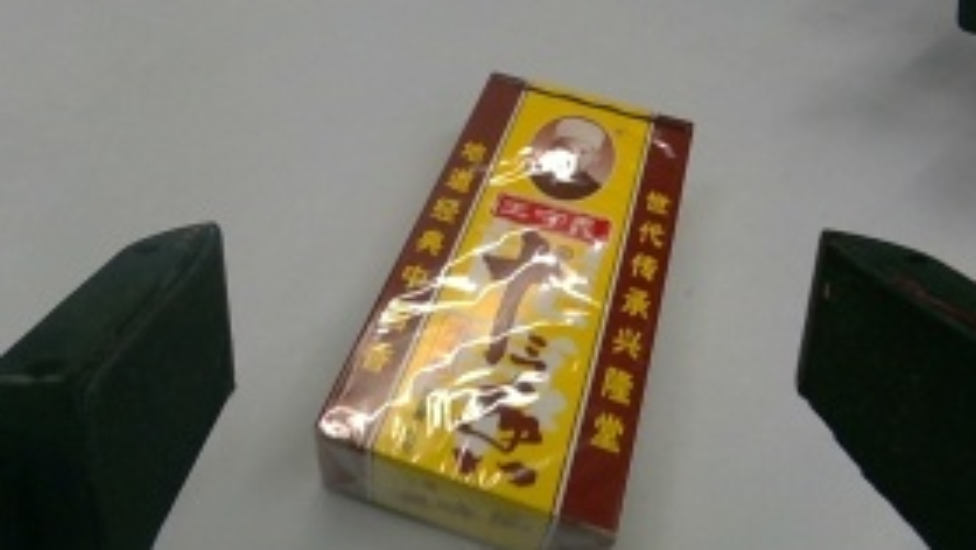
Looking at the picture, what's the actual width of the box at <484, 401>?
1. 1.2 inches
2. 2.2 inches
2
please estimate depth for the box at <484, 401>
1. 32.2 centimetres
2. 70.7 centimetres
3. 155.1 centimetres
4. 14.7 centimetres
4
